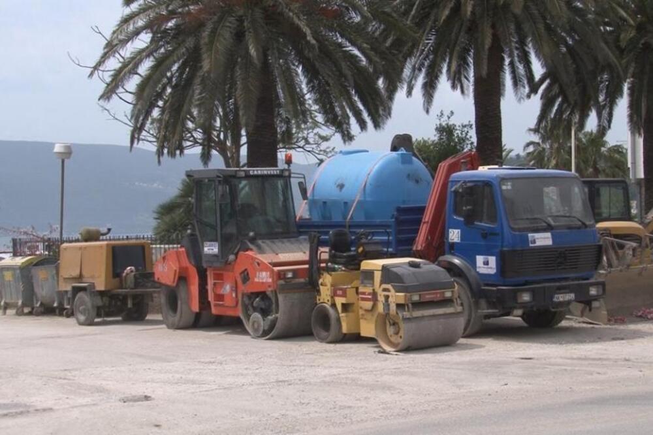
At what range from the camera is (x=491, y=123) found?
80.0 ft

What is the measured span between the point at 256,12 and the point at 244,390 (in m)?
11.8

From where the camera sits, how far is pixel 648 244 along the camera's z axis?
20.3 meters

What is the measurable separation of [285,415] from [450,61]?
15302 millimetres

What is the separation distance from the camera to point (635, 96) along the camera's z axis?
28.4m

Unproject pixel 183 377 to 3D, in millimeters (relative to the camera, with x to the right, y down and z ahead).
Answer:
(-1827, 2052, 12484)

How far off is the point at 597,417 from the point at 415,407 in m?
1.86

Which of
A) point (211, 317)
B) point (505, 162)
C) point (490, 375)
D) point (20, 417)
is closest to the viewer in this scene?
point (20, 417)

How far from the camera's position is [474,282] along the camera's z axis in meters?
15.6

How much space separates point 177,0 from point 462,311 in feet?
36.0

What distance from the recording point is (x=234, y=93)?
22.0 meters

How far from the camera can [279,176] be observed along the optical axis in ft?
59.7

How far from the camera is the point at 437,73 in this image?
2428cm

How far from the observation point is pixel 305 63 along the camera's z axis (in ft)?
73.9

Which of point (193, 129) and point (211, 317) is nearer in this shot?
point (211, 317)

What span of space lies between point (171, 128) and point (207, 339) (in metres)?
6.84

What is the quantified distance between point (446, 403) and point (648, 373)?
3.10 metres

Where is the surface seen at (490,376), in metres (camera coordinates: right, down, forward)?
(1.99, 1.93, 11.81)

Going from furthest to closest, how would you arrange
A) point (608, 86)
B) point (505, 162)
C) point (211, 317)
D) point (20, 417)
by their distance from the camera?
point (505, 162) → point (608, 86) → point (211, 317) → point (20, 417)

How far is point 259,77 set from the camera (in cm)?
2133

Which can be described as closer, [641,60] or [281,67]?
[281,67]

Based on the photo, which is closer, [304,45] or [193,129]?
[304,45]

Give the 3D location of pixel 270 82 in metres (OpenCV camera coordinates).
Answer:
(-1.29, -3.07, 22.22)
